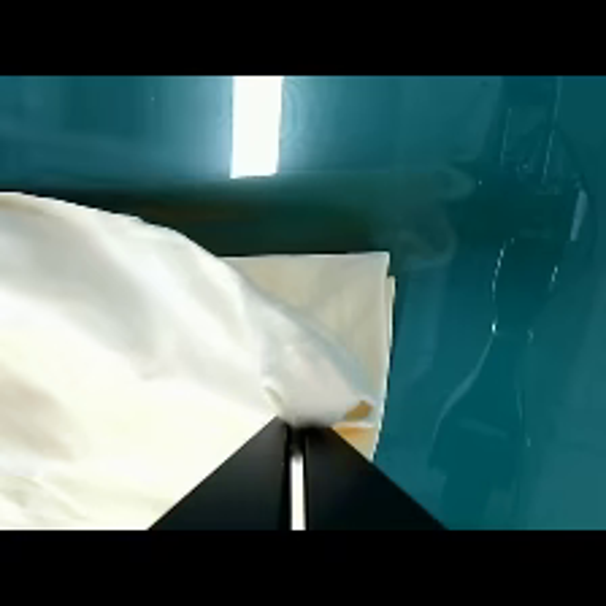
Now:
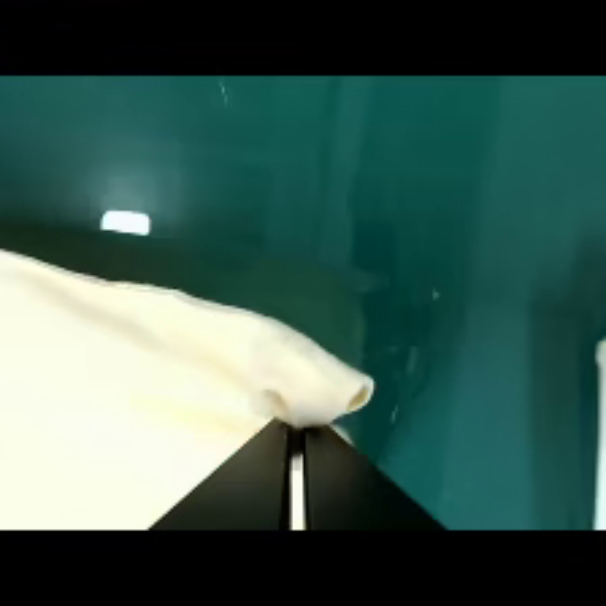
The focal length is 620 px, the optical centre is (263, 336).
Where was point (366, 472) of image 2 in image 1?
on the gripper
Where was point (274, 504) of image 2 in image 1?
on the gripper
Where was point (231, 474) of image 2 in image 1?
on the gripper
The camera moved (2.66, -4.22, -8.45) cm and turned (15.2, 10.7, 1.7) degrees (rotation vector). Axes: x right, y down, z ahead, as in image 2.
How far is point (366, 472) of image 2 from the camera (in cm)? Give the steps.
Match in image 1: it moves with the camera, so can't triangulate
Depth: about 12.8 cm
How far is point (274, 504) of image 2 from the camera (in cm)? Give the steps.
Match in image 1: it moves with the camera, so can't triangulate
Depth: about 11.4 cm
